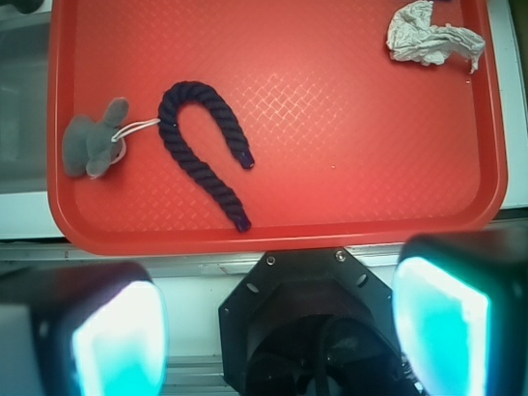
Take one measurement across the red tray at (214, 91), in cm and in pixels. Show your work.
Actual span ≈ 41.5 cm
Edge pixels: (48, 96), (497, 85)
Span in pixels = sqrt((497 - 48)^2 + (96 - 85)^2) = 449 px
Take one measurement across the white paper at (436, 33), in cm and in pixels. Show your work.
Actual span ≈ 8.4 cm
Edge pixels: (389, 26), (485, 42)
Span in pixels = sqrt((485 - 389)^2 + (42 - 26)^2) = 97 px
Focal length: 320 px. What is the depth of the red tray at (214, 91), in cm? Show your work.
Depth = focal length * actual span / span in pixels = 320 * 41.5 / 449 = 29.6 cm
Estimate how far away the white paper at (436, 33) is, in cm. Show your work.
Depth = focal length * actual span / span in pixels = 320 * 8.4 / 97 = 27.7 cm
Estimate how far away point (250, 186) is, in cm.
29.0
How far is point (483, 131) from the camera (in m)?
0.292
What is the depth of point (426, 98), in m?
0.299
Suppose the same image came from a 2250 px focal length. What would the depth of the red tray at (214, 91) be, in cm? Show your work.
Depth = focal length * actual span / span in pixels = 2250 * 41.5 / 449 = 208.0 cm
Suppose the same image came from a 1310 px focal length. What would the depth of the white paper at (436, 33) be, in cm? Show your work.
Depth = focal length * actual span / span in pixels = 1310 * 8.4 / 97 = 113.4 cm
